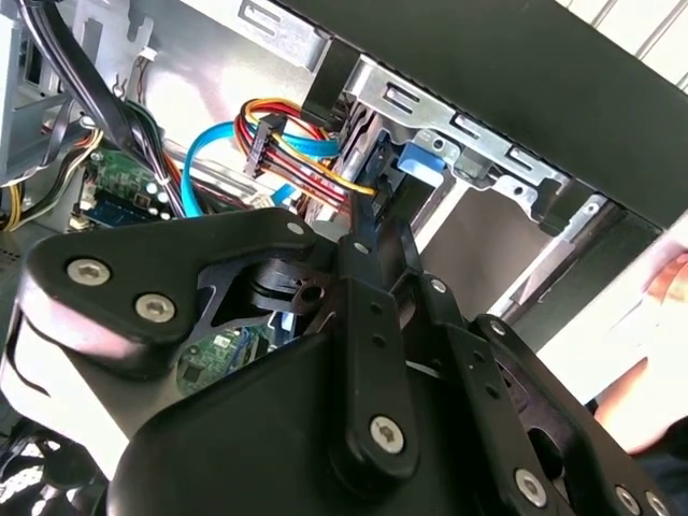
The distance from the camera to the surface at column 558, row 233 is 0.153m.
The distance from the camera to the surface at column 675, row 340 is 0.351m.
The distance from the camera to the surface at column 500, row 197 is 0.247m.
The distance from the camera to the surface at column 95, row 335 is 0.065m.
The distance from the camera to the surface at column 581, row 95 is 0.125m.
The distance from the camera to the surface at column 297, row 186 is 0.162m.
